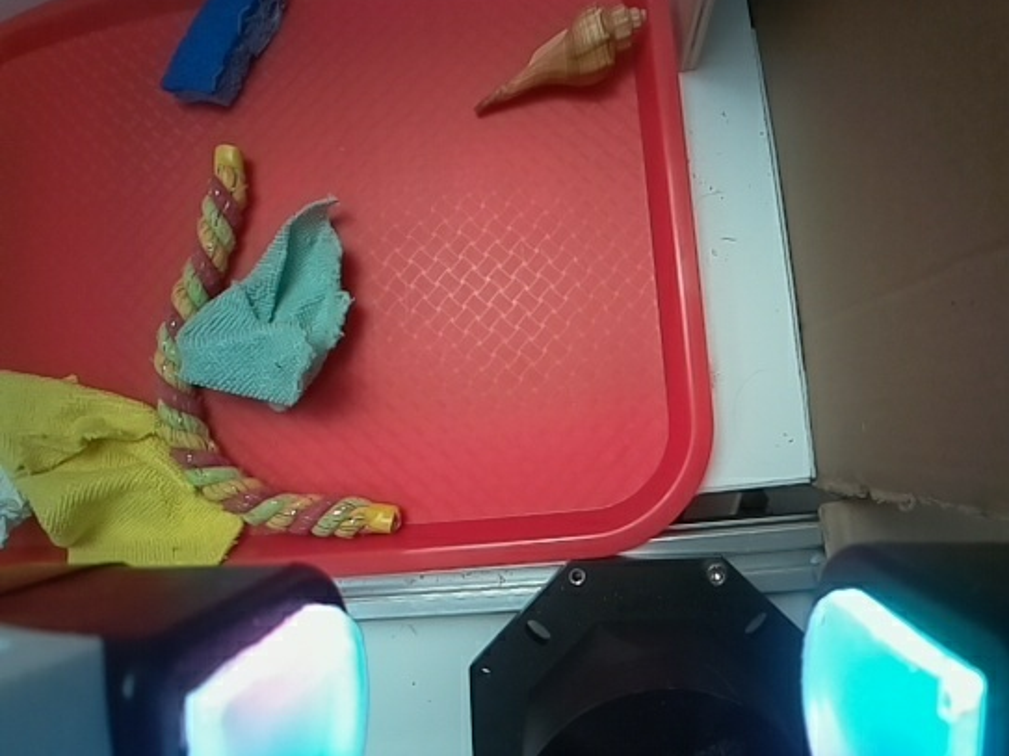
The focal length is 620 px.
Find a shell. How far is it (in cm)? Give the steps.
Position in the image: (565, 56)
Edges: (545, 42), (581, 87)
Size in the image = sqrt((581 - 545)**2 + (87 - 42)**2) = 58 px
Real size ~ 2.6 cm
Distance = focal length * real size / size in the image = 620 * 2.6 / 58 = 27.8 cm
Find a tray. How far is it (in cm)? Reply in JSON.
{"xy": [537, 355], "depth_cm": 28.6}
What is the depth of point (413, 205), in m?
0.292
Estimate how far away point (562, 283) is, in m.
0.288
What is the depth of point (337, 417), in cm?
28.7
